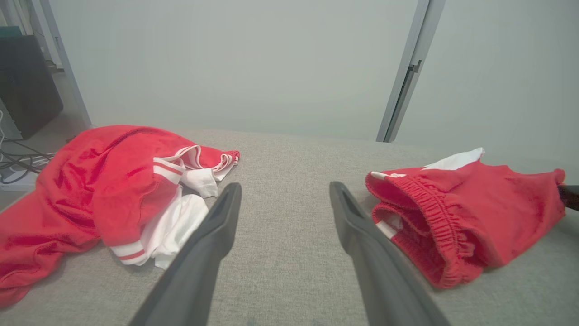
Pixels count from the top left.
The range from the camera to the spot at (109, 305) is 16.6 cm.
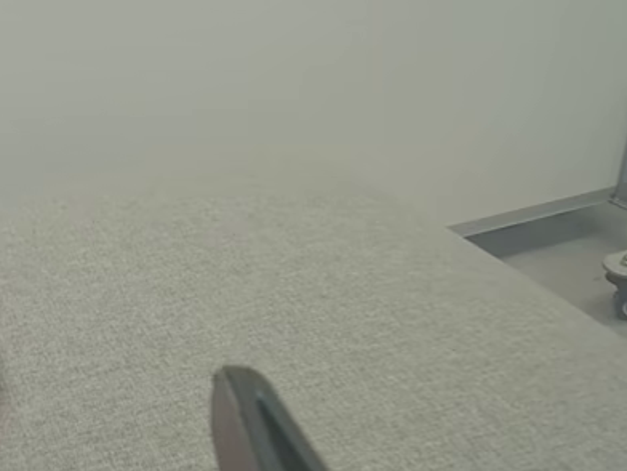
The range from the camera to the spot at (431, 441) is 27.8 cm.
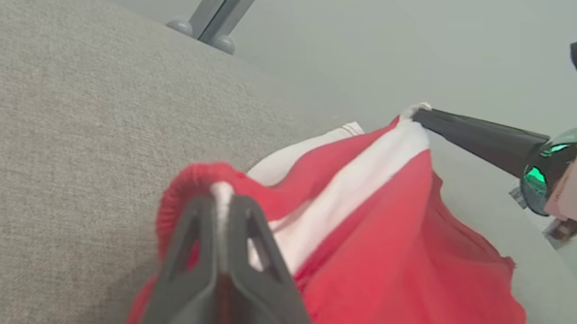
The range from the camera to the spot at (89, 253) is 16.7 cm.
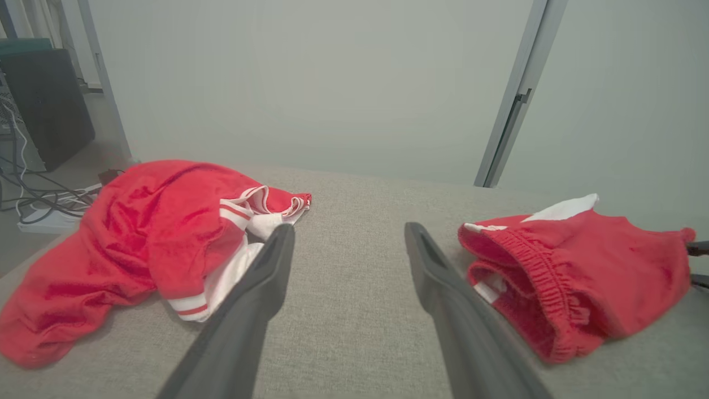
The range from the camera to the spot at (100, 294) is 20.4 cm.
